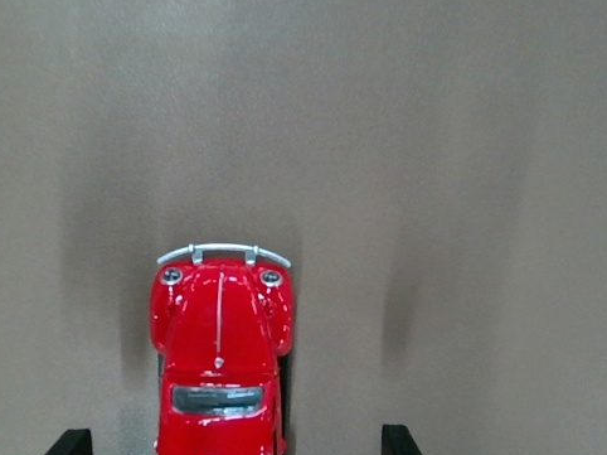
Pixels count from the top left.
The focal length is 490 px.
(1) Tell me how far into the scene the toy at pixel (222, 398) sits, measured from the camera.
Solution: 14.2cm
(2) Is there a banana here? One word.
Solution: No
(3) Find the real distance, not the image one, between pixel (165, 180) and the toy at pixel (222, 398).
Solution: 7.3cm
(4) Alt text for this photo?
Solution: A shiny red toy car sits on a plain greyish-brown surface between two black gripper tips.
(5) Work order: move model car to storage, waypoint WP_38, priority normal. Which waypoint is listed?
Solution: WP_38
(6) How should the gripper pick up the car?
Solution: Grip it gently by both sides of the body, avoiding the thin silver bumper.
